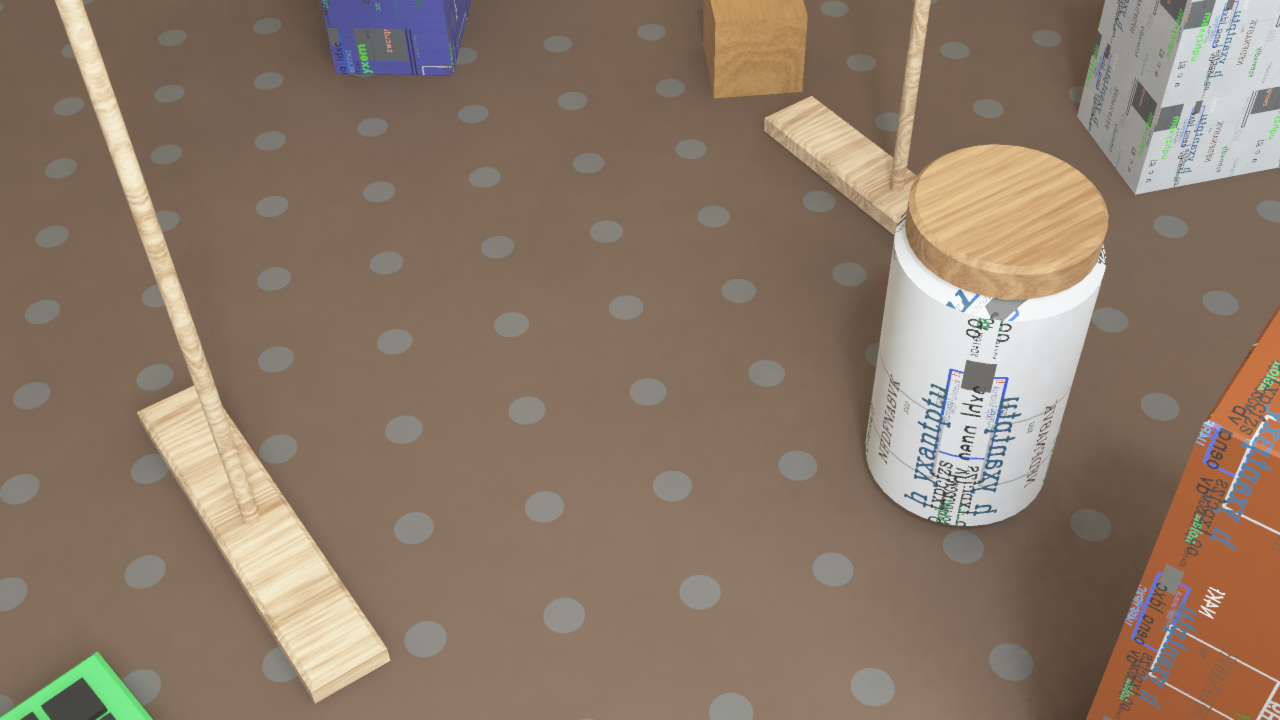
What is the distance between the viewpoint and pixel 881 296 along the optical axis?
0.66m

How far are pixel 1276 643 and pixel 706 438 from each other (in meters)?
0.27

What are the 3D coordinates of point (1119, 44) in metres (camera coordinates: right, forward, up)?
(0.223, 0.684, 0.147)

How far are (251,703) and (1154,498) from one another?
350 mm

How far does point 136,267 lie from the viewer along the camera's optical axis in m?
0.68

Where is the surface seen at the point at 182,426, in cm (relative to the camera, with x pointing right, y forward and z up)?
(-18.5, 59.5, -2.7)

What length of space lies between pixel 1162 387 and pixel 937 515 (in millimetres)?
128

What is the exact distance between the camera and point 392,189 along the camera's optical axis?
28.04 inches

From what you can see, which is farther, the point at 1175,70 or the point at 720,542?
the point at 1175,70

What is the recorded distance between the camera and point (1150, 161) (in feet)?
2.24

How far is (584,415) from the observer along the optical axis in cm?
61.1

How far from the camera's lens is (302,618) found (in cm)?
53.1

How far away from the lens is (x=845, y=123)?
0.72m

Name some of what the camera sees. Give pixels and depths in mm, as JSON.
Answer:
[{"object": "jar", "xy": [983, 331], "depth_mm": 485}]

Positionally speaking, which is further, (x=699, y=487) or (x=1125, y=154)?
(x=1125, y=154)

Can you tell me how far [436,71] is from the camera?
0.77 m

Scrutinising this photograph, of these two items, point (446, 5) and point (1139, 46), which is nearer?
point (1139, 46)

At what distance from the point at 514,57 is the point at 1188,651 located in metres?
0.51
